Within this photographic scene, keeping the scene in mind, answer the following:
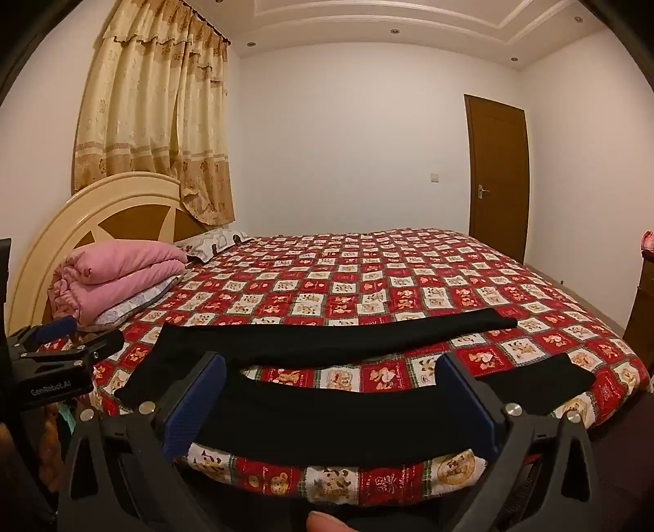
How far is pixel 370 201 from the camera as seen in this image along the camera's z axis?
8.110ft

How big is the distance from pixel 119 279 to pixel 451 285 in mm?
1096

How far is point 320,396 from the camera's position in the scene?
1.197 ft

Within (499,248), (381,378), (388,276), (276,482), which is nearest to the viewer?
(276,482)

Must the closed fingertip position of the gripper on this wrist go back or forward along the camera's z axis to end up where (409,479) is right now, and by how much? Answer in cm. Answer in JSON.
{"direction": "forward", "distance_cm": 10.3}

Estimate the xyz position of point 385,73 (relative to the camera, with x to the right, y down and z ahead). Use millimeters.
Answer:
(598, -2221, 1957)

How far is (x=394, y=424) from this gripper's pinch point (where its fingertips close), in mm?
254

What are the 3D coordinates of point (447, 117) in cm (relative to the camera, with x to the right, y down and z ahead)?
(127.7, -177.4, 207.4)

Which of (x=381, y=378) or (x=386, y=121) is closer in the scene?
(x=381, y=378)

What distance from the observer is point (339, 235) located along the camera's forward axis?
5.548 ft

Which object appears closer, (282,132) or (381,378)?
(381,378)

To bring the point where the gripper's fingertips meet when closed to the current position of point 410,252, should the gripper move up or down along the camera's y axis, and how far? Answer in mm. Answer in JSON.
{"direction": "up", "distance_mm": 176}

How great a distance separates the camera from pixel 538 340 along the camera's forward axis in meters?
0.377

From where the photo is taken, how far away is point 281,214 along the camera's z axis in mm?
2568

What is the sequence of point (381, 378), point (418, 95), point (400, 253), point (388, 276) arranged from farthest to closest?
point (418, 95) → point (400, 253) → point (388, 276) → point (381, 378)

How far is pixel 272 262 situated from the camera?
3.671 feet

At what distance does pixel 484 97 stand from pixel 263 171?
2.721 metres

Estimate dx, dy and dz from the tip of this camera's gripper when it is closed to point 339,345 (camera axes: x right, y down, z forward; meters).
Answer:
(0.018, 0.089, 0.358)

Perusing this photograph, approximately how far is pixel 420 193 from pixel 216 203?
6.498 ft

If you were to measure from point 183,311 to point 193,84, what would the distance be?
180.5cm

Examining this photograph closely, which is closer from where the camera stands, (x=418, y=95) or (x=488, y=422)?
(x=488, y=422)

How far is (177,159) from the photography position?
4.241 feet

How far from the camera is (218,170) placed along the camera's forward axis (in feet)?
5.735

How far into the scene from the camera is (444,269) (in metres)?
0.908

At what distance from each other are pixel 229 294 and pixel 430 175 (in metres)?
2.380

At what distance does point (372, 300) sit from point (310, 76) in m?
2.599

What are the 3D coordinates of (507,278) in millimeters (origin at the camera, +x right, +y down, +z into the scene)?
(670, -12, 773)
